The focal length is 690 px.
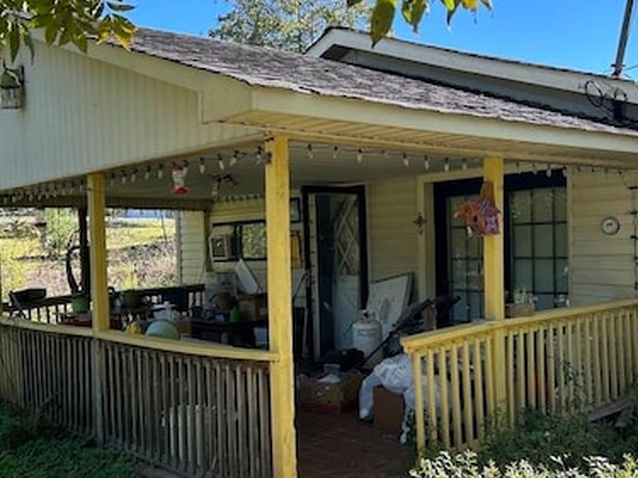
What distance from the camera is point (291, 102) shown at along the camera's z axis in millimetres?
3514

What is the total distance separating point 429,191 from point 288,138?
4216 millimetres

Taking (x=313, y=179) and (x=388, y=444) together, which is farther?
(x=313, y=179)

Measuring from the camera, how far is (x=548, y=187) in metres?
7.19

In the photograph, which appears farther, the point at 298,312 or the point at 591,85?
the point at 298,312

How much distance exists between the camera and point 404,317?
720 cm

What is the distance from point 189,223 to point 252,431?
7.59 meters

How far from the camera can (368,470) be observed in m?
4.91

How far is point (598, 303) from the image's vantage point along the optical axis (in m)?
6.09

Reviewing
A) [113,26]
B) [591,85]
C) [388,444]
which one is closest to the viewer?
[113,26]

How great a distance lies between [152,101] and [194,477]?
265cm

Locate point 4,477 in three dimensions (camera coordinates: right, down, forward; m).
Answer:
(-2.31, 1.76, 5.15)

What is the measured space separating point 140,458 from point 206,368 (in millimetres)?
1279

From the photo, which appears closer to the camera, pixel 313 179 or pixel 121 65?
pixel 121 65

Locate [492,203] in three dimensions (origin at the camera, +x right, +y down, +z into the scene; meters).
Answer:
(1.32, -0.27, 5.24)

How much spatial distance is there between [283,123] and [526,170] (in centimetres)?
391

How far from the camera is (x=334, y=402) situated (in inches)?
261

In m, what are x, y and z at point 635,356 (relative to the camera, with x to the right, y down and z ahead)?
(2.99, 1.11, 6.35)

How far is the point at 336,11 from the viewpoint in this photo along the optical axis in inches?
859

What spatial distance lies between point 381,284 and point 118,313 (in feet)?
11.1

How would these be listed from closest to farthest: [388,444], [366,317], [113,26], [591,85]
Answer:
[113,26], [388,444], [591,85], [366,317]

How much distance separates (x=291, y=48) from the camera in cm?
2223

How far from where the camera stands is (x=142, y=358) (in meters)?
5.49
